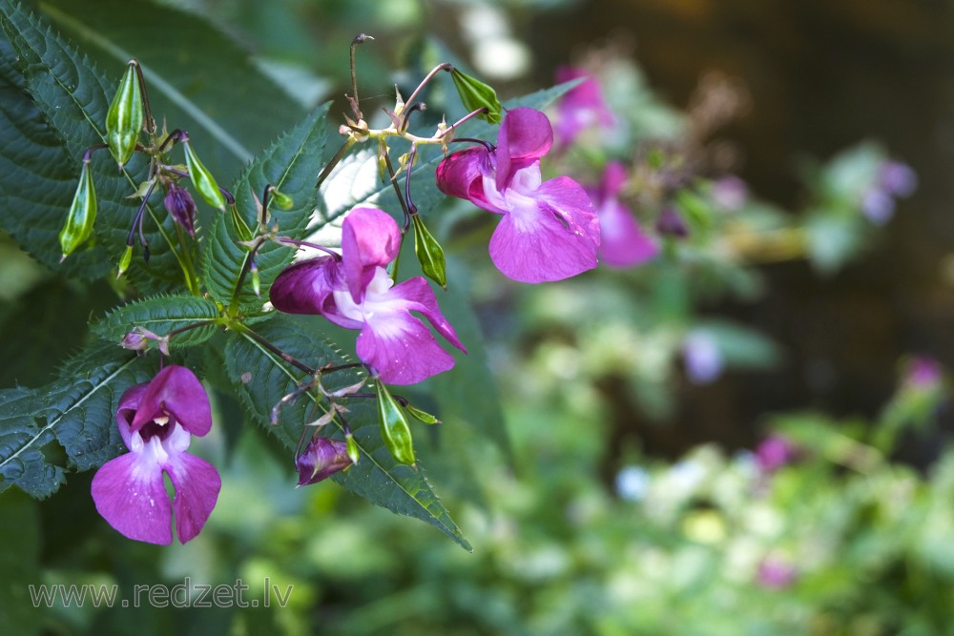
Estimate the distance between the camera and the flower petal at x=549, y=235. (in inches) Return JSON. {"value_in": 10.2}
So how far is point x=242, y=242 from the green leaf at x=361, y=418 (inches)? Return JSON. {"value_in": 1.6}
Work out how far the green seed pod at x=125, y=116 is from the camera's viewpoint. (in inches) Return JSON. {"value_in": 9.6}
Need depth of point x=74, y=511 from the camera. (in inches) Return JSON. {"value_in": 14.3}
